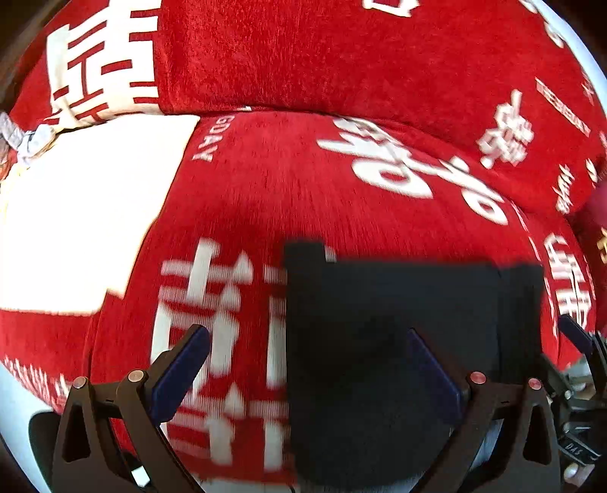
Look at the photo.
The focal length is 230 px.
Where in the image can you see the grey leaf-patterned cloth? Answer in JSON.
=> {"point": null}
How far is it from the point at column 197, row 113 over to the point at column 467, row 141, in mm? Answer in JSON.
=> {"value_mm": 519}
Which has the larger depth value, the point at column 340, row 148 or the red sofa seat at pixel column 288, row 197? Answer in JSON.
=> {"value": "point at column 340, row 148"}
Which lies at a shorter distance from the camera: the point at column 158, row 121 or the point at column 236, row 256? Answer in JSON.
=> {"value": "point at column 236, row 256"}
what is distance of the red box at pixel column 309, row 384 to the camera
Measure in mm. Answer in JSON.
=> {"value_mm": null}
